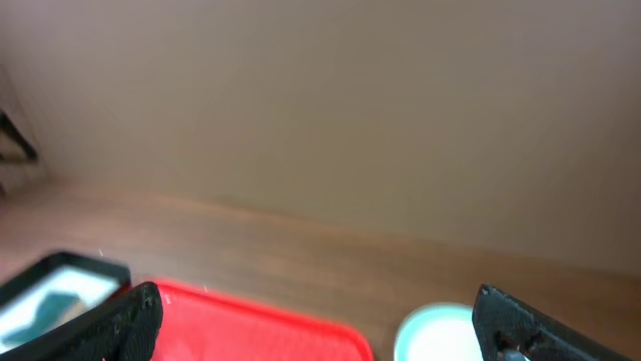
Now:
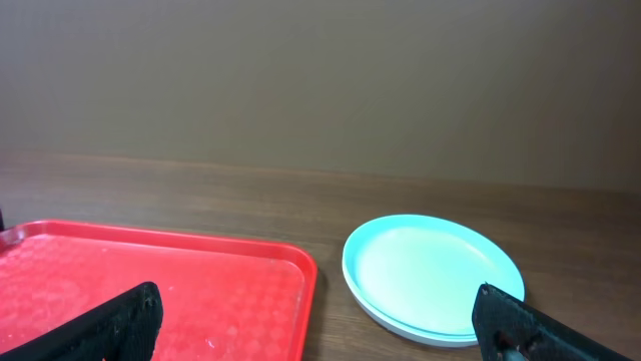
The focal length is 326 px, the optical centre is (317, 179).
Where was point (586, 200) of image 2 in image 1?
out of view
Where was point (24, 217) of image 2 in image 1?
[141, 268]
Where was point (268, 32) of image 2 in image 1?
[339, 115]
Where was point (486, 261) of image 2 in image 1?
out of view
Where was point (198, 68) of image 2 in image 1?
[275, 139]
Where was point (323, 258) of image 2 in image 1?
[377, 343]
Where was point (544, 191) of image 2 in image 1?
[601, 276]
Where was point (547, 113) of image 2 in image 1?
[610, 206]
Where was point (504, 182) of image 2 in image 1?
[558, 260]
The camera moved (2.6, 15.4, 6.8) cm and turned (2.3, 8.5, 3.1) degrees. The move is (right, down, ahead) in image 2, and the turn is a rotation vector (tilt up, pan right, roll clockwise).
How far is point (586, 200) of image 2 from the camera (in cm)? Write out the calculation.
Same point in image 1: out of view, so can't triangulate
Depth ~ 54.9 cm
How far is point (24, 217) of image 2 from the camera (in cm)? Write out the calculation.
Same point in image 1: (141, 268)
Lens distortion: small
Without the rotation = (141, 268) rotated by (-2.3, -8.5, -3.1) degrees = (76, 304)
Shift in y = 304 - 217 = 87 px
Pixels from centre = 304 - 179 = 125 px
Depth = (focal length * move down - pixels from centre * move ahead) / shift = (326 * 15.4 - 125 * 6.8) / 87 = (5020.4 - 850) / 87 = 4170.4 / 87 = 47.9 cm
